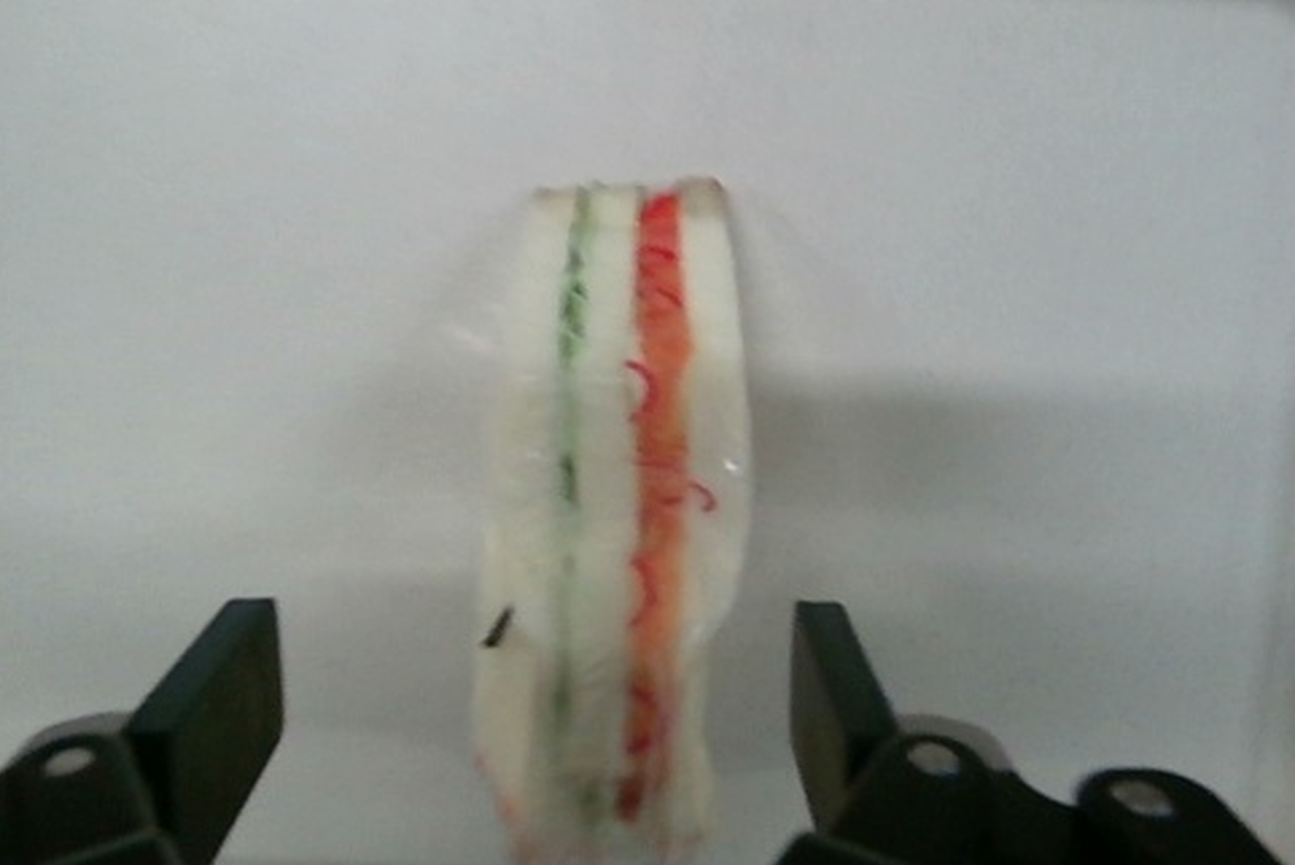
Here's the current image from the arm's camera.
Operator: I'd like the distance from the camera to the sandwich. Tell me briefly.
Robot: It's 21.3 centimeters away.
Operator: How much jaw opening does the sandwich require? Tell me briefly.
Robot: Somewhere near 5.7 centimeters.
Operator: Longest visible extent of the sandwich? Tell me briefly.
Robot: 14.9 centimeters, roughly.
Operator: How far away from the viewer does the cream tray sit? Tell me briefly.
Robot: Maybe 26.2 centimeters.
